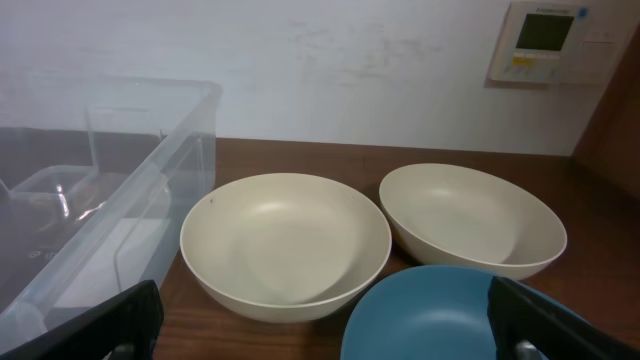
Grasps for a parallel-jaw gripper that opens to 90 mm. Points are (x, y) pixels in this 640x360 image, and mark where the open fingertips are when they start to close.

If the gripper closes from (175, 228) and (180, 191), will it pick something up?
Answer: No

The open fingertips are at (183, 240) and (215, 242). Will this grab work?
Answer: No

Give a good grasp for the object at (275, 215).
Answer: [[336, 249], [408, 270]]

